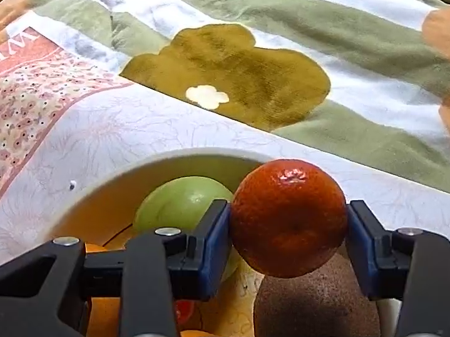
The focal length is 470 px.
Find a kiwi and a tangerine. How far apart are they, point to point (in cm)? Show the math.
Kiwi: at (317, 304), depth ≈ 17.0 cm
Tangerine: at (290, 208), depth ≈ 12.5 cm
Offset in the image plane ≈ 5.2 cm
Depth offset = 17.0 - 12.5 = 4.5 cm
Distance = sqrt(offset in the image plane^2 + depth offset^2) = sqrt(5.2^2 + 4.5^2) = 6.9 cm
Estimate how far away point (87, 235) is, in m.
0.24
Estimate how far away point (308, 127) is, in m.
0.49
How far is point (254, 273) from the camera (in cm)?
22.2
